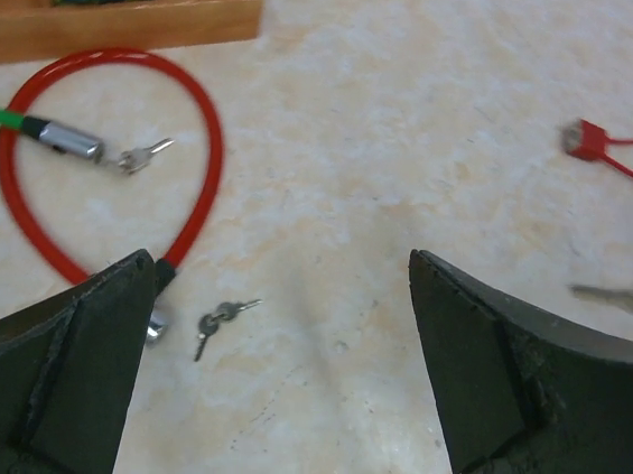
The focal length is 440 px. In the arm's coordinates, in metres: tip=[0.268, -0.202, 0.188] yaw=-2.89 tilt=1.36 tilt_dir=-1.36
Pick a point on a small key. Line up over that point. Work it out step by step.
Small key: pixel (208, 325)
Going straight down, the gripper lands at: (243, 349)
Gap right in the picture ≈ -0.025 m
Gap up in the picture ≈ 0.015 m
Picture right, in the arm's axes = (cos(yaw), sin(yaw)) = (cos(-2.89), sin(-2.89)) = (-0.969, -0.249)
Picture up, in the arm's axes = (-sin(yaw), cos(yaw)) = (0.249, -0.969)
Move = gap right × picture right + gap up × picture up = -0.025 × (-0.969, -0.249) + 0.015 × (0.249, -0.969) = (0.028, -0.008) m
Target = tip + move = (0.268, -0.202) + (0.028, -0.008) = (0.296, -0.210) m
Distance to move = √(0.028² + (-0.008)²) = 0.029 m
Lined up already (within 0.02 m)? 0.029 ≥ 0.02, so no
